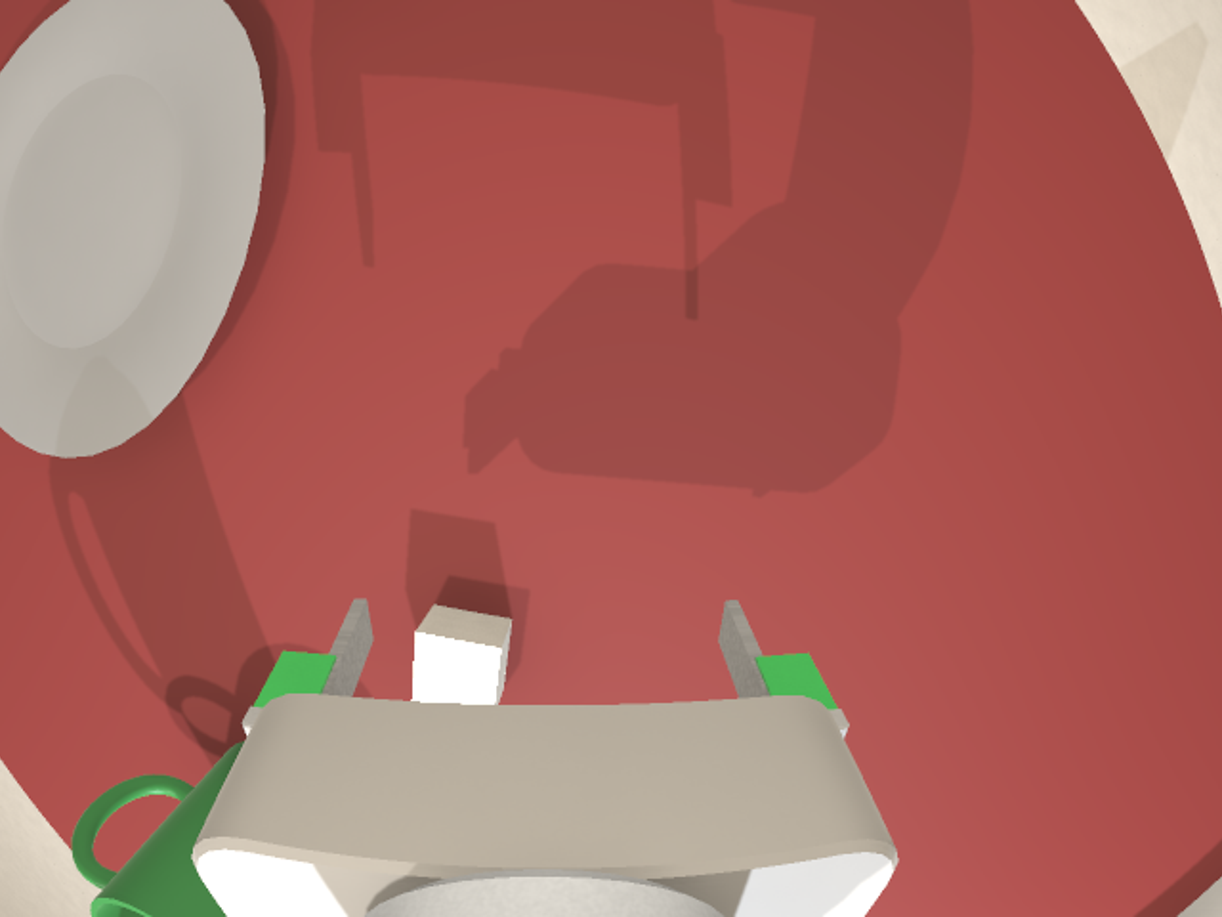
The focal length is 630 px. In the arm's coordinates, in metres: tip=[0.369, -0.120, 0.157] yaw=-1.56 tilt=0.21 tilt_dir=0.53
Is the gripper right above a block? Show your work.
Block: pixel (461, 658)
Where the gripper would land: (563, 552)
Gap right in the picture ~ -0.032 m
Gap up in the picture ~ -0.032 m
Picture right, in the arm's axes = (cos(yaw), sin(yaw)) = (cos(-1.56), sin(-1.56)) = (0.011, -1.000)
Picture up, in the arm's axes = (-sin(yaw), cos(yaw)) = (1.000, 0.011)
Move = gap right * picture right + gap up * picture up = -0.032 * (0.011, -1.000) + (-0.032) * (1.000, 0.011) = (-0.032, 0.032) m
Target = tip + move = (0.369, -0.120) + (-0.032, 0.032) = (0.337, -0.088) m
Distance to move = sqrt((-0.032)**2 + 0.032**2) = 0.045 m
Lined up (within 0.02 m)? 0.045 >= 0.02, so no
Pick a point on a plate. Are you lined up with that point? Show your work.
Plate: pixel (104, 216)
Where the gripper would land: (563, 552)
Gap right in the picture ~ -0.196 m
Gap up in the picture ~ 0.134 m
Picture right, in the arm's axes = (cos(yaw), sin(yaw)) = (cos(-1.56), sin(-1.56)) = (0.011, -1.000)
Picture up, in the arm's axes = (-sin(yaw), cos(yaw)) = (1.000, 0.011)
Move = gap right * picture right + gap up * picture up = -0.196 * (0.011, -1.000) + 0.134 * (1.000, 0.011) = (0.132, 0.197) m
Target = tip + move = (0.369, -0.120) + (0.132, 0.197) = (0.501, 0.077) m
Distance to move = sqrt(0.132**2 + 0.197**2) = 0.237 m
Lined up (within 0.02 m)? 0.237 >= 0.02, so no
